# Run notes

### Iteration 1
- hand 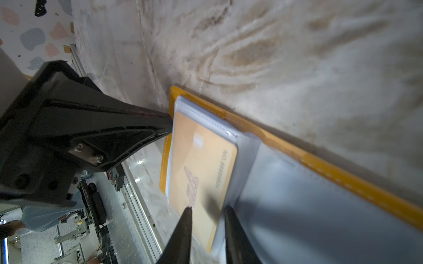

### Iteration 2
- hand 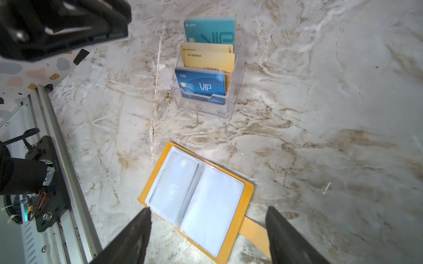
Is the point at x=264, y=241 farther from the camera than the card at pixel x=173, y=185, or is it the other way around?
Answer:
the card at pixel x=173, y=185
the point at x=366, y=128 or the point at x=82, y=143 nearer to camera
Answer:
the point at x=366, y=128
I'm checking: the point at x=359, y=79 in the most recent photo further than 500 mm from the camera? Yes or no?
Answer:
no
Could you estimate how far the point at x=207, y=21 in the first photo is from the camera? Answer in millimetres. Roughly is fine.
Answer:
87 mm
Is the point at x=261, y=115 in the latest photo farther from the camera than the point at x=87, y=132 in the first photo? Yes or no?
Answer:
yes
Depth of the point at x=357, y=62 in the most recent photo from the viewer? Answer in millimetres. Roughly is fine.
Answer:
222 mm
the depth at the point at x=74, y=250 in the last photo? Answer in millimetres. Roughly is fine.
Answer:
255 mm
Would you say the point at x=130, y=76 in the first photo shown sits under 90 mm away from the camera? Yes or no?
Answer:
no
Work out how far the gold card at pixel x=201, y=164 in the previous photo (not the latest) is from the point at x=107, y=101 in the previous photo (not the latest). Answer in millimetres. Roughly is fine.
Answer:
79 mm
